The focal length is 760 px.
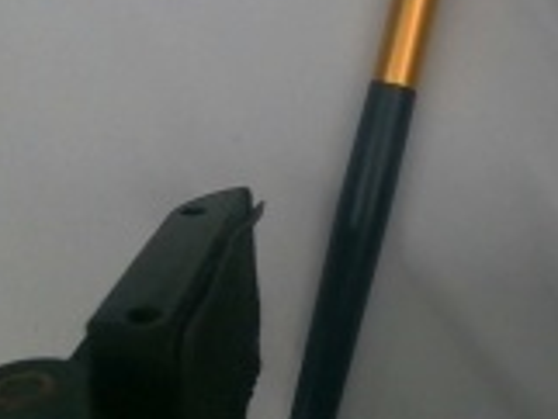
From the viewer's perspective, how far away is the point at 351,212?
11.8 centimetres

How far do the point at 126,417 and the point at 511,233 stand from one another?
0.073 m

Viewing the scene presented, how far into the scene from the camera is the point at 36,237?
0.423ft

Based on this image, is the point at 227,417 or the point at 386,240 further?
the point at 386,240

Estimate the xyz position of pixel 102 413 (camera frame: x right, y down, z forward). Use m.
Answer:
(-0.015, 0.017, 0.067)

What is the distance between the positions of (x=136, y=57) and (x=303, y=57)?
0.089ft

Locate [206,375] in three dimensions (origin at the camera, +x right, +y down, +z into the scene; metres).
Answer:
(-0.006, 0.016, 0.073)

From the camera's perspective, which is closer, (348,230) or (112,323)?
(112,323)

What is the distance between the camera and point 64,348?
0.422 ft

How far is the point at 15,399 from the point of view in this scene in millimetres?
64

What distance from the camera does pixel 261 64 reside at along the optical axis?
0.123 m

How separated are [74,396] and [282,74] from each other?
72 millimetres

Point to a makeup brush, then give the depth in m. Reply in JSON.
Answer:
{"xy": [362, 230], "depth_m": 0.118}

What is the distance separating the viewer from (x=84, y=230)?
12.8cm

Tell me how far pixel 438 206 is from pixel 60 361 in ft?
0.230

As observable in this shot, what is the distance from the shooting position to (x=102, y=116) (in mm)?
127

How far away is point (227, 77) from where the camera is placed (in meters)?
0.124
